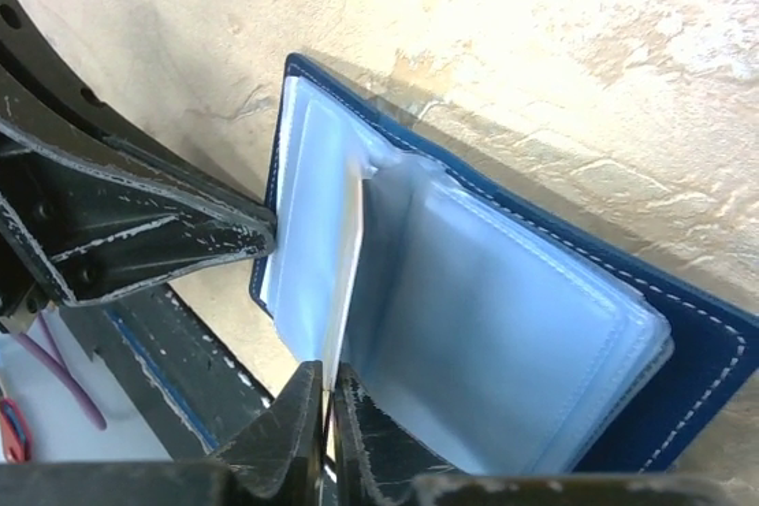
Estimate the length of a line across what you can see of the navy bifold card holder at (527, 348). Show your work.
Real size ≈ 15.2 cm
Edges: (267, 196), (691, 440)
Size in pixels = √((691 - 267)² + (440 - 196)²) = 489 px
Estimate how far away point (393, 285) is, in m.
0.158
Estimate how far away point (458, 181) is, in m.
0.142
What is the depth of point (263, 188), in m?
0.216
